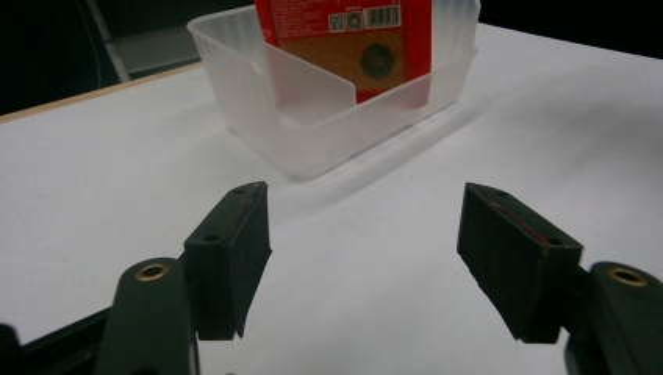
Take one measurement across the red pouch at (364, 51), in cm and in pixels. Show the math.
True size ≈ 12.5 cm
Endpoints: (285, 51), (430, 51)
Size in pixels = 430 - 285 = 145 px
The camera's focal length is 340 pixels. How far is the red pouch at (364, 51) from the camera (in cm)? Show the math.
Depth = focal length * true size / size in pixels = 340 * 12.5 / 145 = 29.3 cm
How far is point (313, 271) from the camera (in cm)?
19.8
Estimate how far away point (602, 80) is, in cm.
39.3
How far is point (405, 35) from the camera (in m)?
0.276
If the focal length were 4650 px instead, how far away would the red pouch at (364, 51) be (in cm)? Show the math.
Depth = focal length * true size / size in pixels = 4650 * 12.5 / 145 = 400.9 cm
